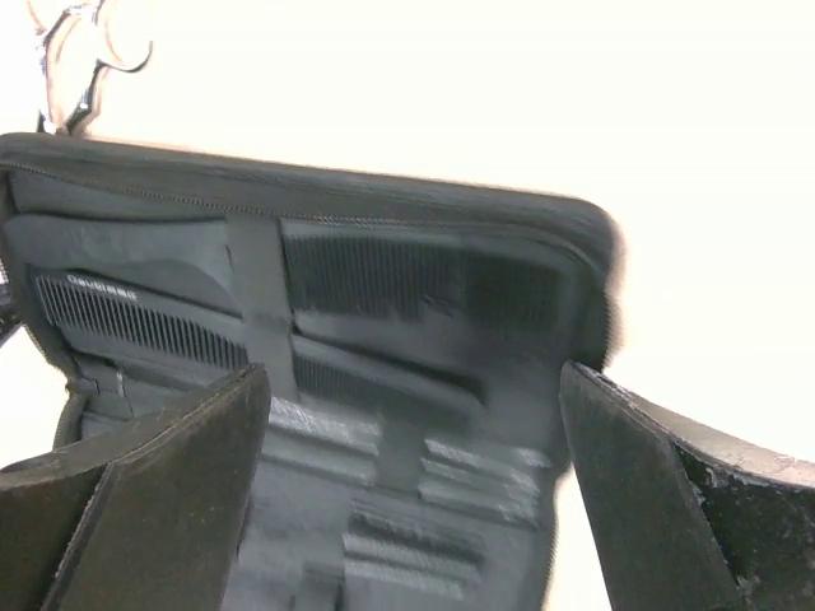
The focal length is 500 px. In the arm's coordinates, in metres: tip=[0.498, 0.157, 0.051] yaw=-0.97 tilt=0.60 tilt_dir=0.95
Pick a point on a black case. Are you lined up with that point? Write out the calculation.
Black case: at (414, 312)
Spot straight below the gripper: (424, 353)
Gap right in the image ≈ -0.002 m
Gap up in the image ≈ 0.015 m
Image right, in the arm's axes = (cos(yaw), sin(yaw)) = (cos(-0.97), sin(-0.97)) = (0.565, -0.825)
Image up, in the arm's axes = (-sin(yaw), cos(yaw)) = (0.825, 0.565)
Move = gap right * image right + gap up * image up = -0.002 * (0.565, -0.825) + 0.015 * (0.825, 0.565) = (0.011, 0.010) m
Target = tip + move = (0.498, 0.157) + (0.011, 0.010) = (0.509, 0.167) m
Distance to move = sqrt(0.011^2 + 0.010^2) = 0.015 m
Lined up (within 0.02 m)? 0.015 < 0.02, so yes
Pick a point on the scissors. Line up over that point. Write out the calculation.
Scissors: at (46, 124)
Spot straight below the gripper: (424, 353)
Gap right in the image ≈ -0.150 m
Gap up in the image ≈ 0.073 m
Image right, in the arm's axes = (cos(yaw), sin(yaw)) = (cos(-0.97), sin(-0.97)) = (0.565, -0.825)
Image up, in the arm's axes = (-sin(yaw), cos(yaw)) = (0.825, 0.565)
Move = gap right * image right + gap up * image up = -0.150 * (0.565, -0.825) + 0.073 * (0.825, 0.565) = (-0.025, 0.165) m
Target = tip + move = (0.498, 0.157) + (-0.025, 0.165) = (0.473, 0.322) m
Distance to move = sqrt((-0.025)^2 + 0.165^2) = 0.167 m
Lined up already (within 0.02 m)? 0.167 >= 0.02, so no
